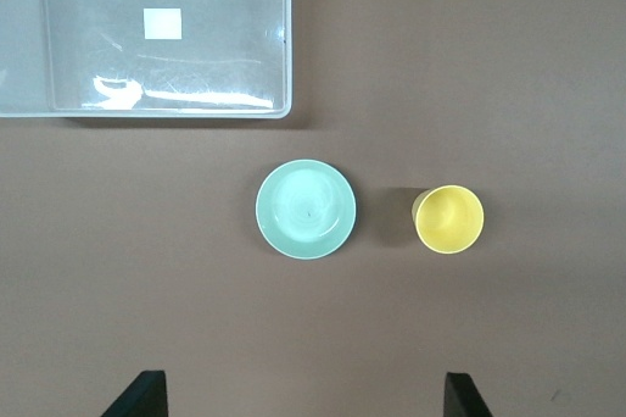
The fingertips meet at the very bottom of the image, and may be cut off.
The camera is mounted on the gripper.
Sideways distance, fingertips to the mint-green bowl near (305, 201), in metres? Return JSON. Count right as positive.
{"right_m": -0.029}
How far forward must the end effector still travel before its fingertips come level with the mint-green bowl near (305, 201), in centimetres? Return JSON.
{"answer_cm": 44.3}
